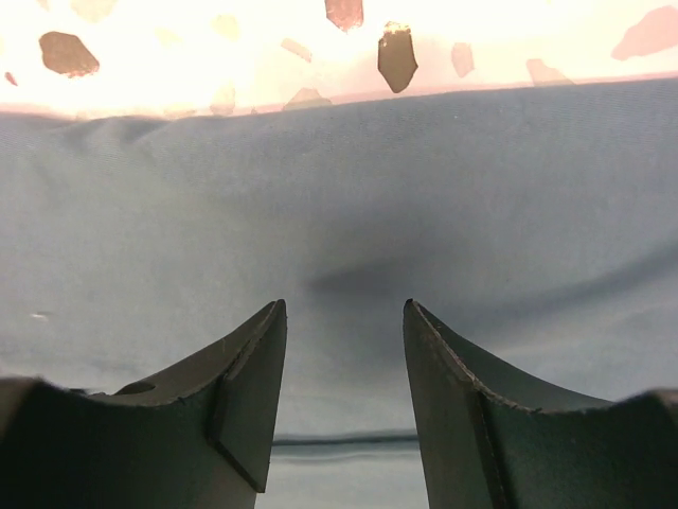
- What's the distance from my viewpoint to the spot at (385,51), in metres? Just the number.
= 0.13
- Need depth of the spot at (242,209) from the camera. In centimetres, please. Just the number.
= 16
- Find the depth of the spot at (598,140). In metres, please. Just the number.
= 0.13
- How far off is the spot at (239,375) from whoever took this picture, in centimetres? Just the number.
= 9
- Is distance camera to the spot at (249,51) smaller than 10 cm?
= Nope
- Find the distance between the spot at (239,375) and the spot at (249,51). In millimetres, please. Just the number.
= 105
